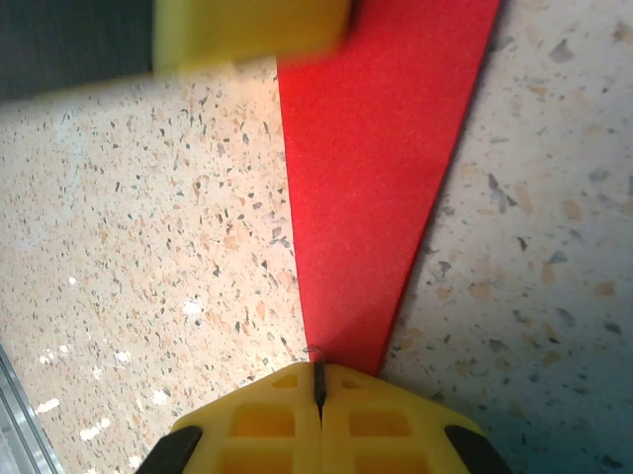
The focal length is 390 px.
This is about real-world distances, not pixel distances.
Question: Report the point-to-point distance between the spot at 366,300 and the spot at 146,264. No need to be exact.
Answer: 9 centimeters.

Question: Quick sanity check: the spot at 366,300 more than 4.4 centimeters out from the camera?
Answer: Yes.

Question: How far is the spot at 379,343 to the spot at 33,312? No need to be exact.
Answer: 22 centimeters.

